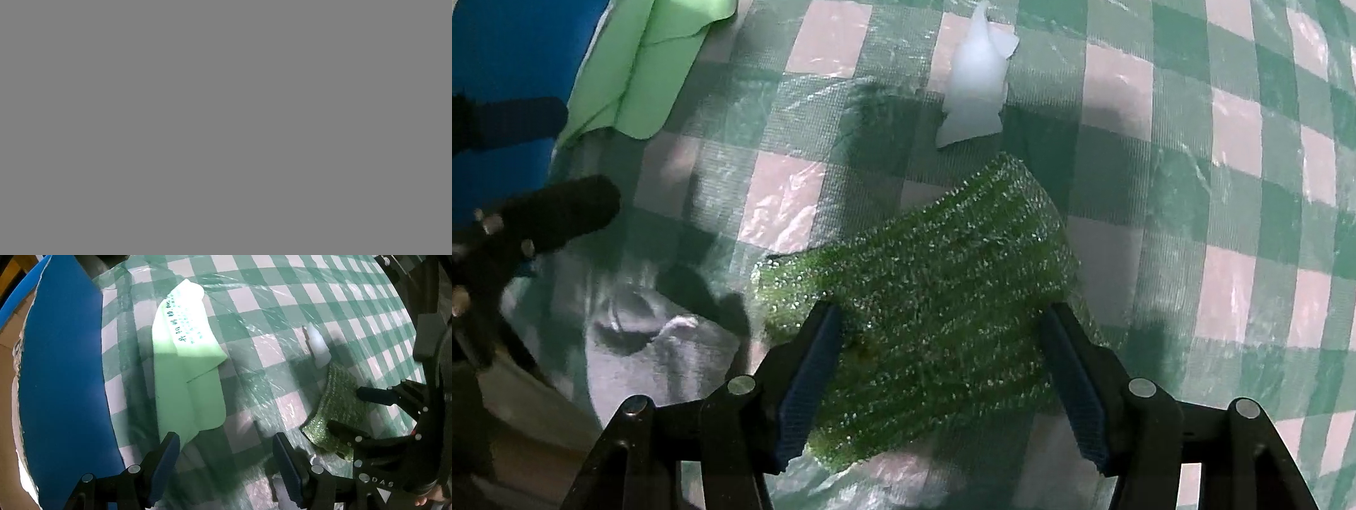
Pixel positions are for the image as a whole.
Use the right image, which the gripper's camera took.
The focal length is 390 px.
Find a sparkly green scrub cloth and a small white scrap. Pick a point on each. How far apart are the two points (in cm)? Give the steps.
Sparkly green scrub cloth: pixel (944, 283), depth ≈ 12.1 cm
Small white scrap: pixel (979, 81), depth ≈ 13.7 cm
Difference in the image plane ≈ 7.1 cm
Depth difference = 13.7 - 12.1 = 1.6 cm
Total distance = sqrt(difference in the image plane^2 + depth difference^2) = sqrt(7.1^2 + 1.6^2) = 7.3 cm
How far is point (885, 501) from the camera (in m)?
0.106
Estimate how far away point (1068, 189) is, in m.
0.132
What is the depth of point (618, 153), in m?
0.133
